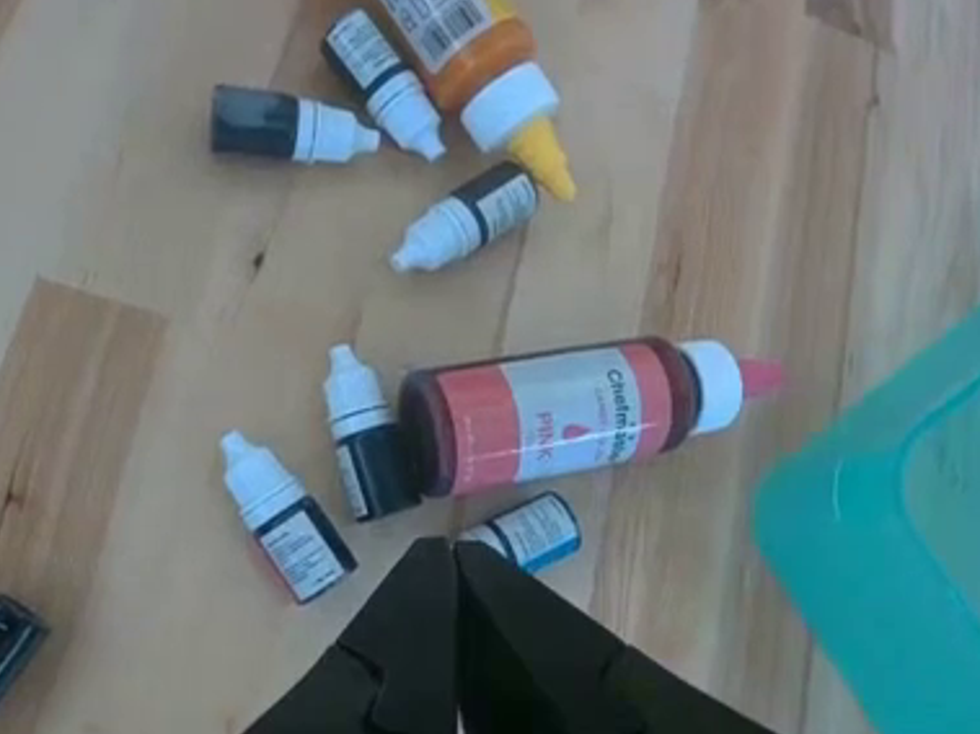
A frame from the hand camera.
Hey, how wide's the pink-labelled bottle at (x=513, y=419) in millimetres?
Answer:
32 mm
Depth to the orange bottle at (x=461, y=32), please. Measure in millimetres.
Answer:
240 mm
